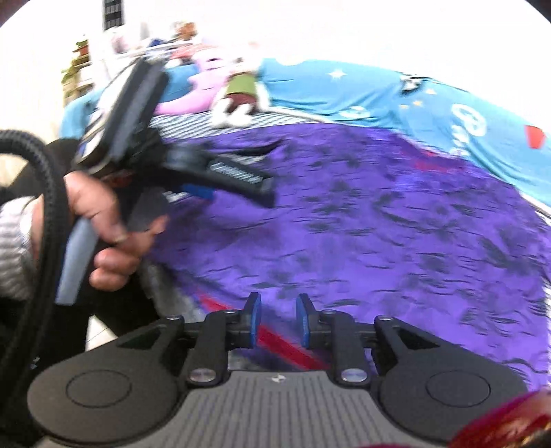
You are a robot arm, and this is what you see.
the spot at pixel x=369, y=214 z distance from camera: 30.8 cm
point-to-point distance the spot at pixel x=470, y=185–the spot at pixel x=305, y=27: 69.4 cm
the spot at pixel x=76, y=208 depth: 13.1 cm
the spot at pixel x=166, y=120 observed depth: 63.6 cm
